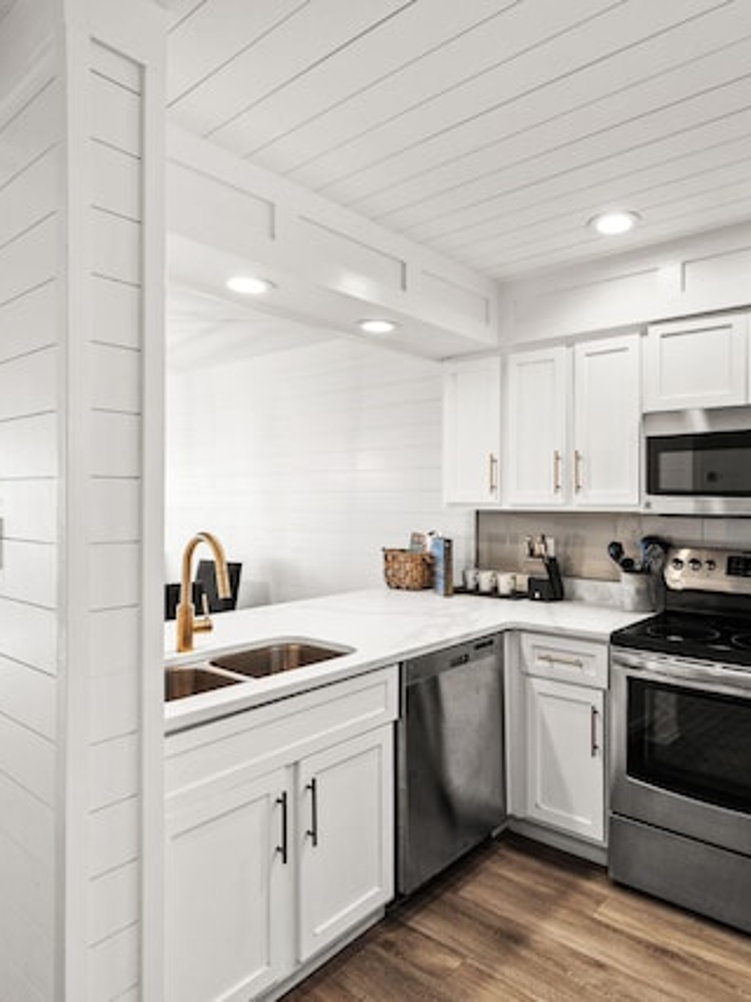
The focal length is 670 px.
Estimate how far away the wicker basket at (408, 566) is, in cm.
348.4
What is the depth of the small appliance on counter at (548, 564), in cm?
313.7
